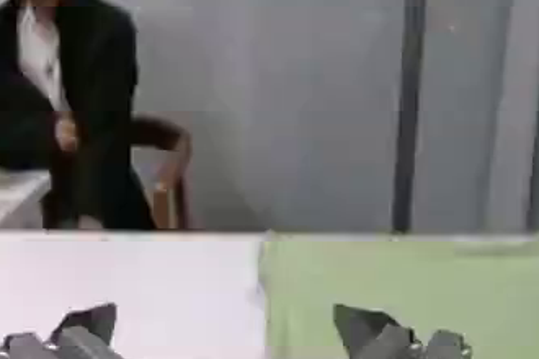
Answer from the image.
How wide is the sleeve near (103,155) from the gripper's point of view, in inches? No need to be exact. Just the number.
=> 4
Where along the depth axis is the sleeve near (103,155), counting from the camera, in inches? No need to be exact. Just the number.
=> 42
